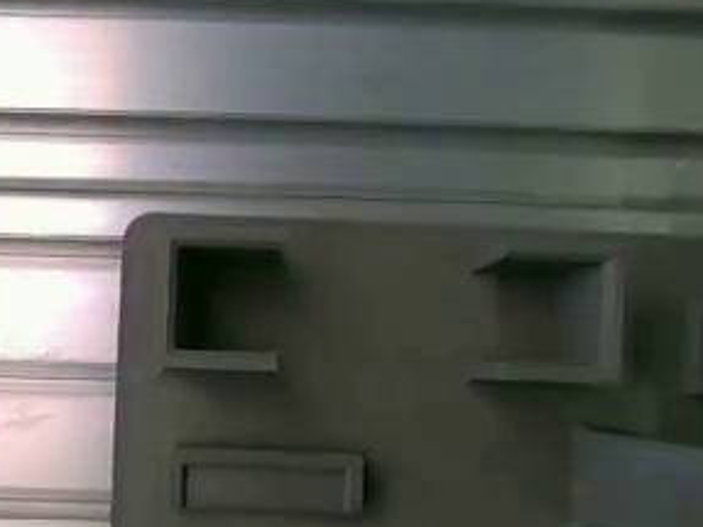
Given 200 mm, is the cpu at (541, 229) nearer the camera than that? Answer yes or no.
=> I'd need a view that shows the cpu, and this one doesn't.
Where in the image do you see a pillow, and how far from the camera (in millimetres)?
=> I'd need a view that shows the pillow, and this one doesn't.
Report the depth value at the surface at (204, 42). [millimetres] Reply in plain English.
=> The depth at the surface at (204, 42) is 313 mm.
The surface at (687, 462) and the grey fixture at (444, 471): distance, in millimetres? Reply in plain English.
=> The distance from the surface at (687, 462) to the grey fixture at (444, 471) is 84 mm.
